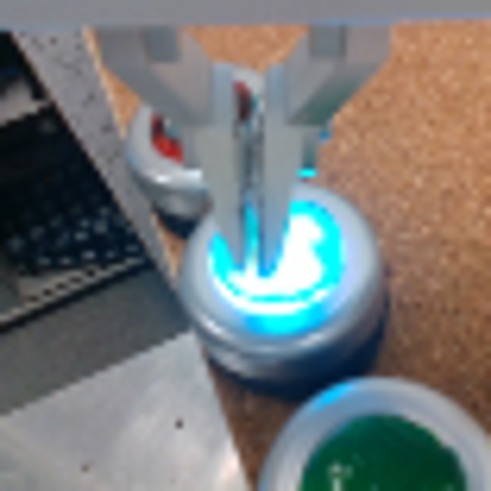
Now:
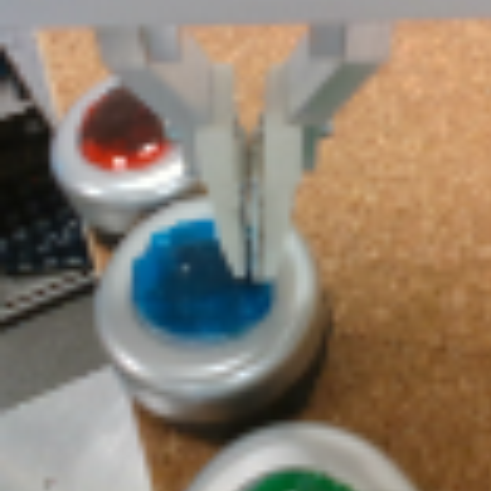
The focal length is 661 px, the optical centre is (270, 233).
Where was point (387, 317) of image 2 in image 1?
[440, 288]
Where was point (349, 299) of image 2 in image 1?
[404, 272]
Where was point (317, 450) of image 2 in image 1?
[395, 398]
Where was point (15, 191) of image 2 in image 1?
[30, 191]
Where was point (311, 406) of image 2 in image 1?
[375, 366]
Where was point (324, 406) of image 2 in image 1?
[387, 367]
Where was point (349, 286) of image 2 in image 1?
[403, 262]
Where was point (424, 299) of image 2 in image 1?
[473, 271]
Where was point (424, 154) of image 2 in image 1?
[466, 141]
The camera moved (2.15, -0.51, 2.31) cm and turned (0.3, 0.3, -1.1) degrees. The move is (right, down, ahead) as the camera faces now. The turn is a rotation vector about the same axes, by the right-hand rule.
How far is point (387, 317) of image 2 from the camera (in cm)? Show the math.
Match in image 1: (440, 288)
Lens distortion: small
Without the rotation = (440, 288) rotated by (-0.3, -0.3, 1.1) degrees = (435, 295)
Disparity in x = 435 - 387 = 48 px
Pixels from centre = 435 - 270 = 165 px
Depth = (focal length · move right - pixels from centre · move ahead) / disparity = (661 · 2.15 - 165 · 2.31) / 48 = (1421.15 - 381.15) / 48 = 1040 / 48 = 21.7 cm
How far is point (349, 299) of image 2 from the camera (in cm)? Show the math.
Match in image 1: (404, 272)
Lens distortion: small
Without the rotation = (404, 272) rotated by (-0.3, -0.3, 1.1) degrees = (400, 278)
Disparity in x = 400 - 349 = 51 px
Pixels from centre = 400 - 270 = 130 px
Depth = (focal length · move right - pixels from centre · move ahead) / disparity = (661 · 2.15 - 130 · 2.31) / 51 = (1421.15 - 300.3) / 51 = 1120.85 / 51 = 22.0 cm
